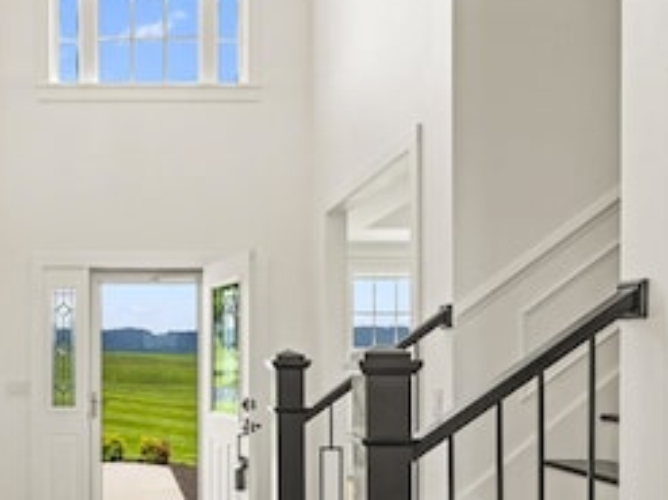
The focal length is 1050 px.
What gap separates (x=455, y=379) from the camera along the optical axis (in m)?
4.31

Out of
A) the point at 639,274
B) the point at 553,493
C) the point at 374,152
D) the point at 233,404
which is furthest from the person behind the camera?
the point at 233,404

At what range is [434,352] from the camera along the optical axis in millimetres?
4503

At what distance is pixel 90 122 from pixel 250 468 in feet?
9.05

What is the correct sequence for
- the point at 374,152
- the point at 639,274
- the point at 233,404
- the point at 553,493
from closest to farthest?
the point at 639,274 → the point at 553,493 → the point at 374,152 → the point at 233,404

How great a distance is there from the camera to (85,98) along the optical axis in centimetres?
760

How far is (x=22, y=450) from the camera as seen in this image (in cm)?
718

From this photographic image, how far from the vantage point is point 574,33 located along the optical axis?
4556 mm

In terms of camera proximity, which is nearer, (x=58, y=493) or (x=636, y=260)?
(x=636, y=260)

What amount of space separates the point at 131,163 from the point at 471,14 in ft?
12.1

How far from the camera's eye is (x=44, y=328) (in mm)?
7297

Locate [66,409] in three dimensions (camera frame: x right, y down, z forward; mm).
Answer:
(-1903, 1131, 7275)

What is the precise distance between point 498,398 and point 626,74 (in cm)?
94

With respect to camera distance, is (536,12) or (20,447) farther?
(20,447)

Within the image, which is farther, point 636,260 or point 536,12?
point 536,12

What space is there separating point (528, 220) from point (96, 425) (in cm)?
404

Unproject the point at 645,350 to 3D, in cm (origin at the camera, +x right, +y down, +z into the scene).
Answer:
(75, 26, 277)

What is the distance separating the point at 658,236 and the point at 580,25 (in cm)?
200

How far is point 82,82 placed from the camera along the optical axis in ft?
25.2

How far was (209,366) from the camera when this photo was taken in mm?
7476

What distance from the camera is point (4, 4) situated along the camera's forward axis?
7.57 meters

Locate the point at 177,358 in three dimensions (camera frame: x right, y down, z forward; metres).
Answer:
(-1.67, 1.14, 11.07)

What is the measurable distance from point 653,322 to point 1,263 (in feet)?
18.1
